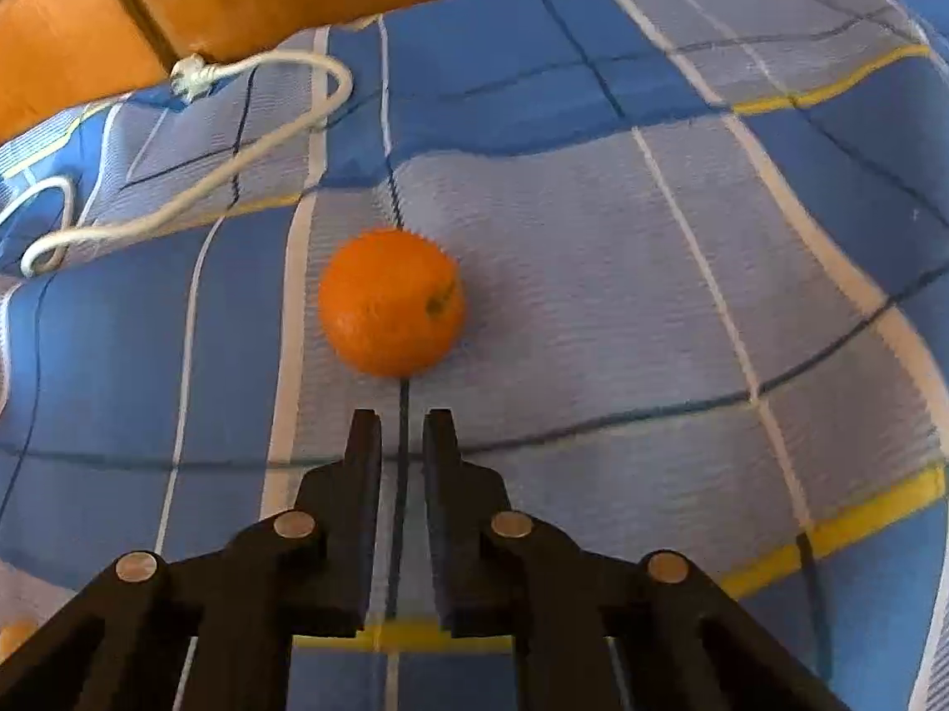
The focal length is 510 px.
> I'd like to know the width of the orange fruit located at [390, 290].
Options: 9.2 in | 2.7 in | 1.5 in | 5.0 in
1.5 in
